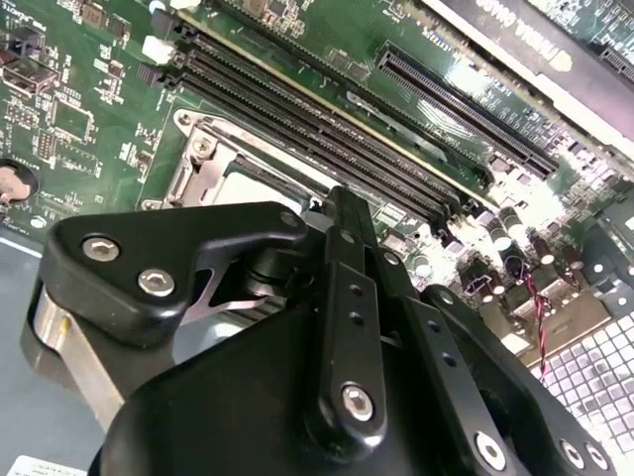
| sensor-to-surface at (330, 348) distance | 3 inches |
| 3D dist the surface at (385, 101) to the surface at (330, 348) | 5 inches |
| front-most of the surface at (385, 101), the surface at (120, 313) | the surface at (120, 313) |
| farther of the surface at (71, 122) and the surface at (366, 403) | the surface at (71, 122) |
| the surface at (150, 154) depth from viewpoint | 7 inches |
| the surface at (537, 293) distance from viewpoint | 8 inches |
